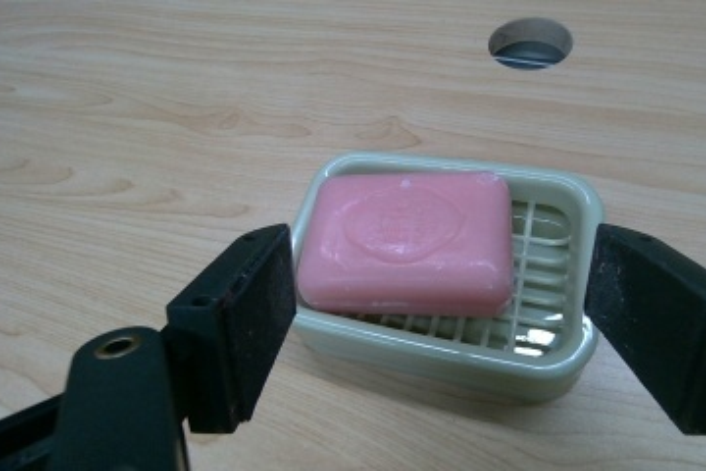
The longest measurement of the pink soap bar is around 77mm.
Width-wise, the pink soap bar comes in at 54mm.
The straight-line distance between the pink soap bar at x=408, y=240 and the pale green soap dish at x=567, y=209 is 68mm.
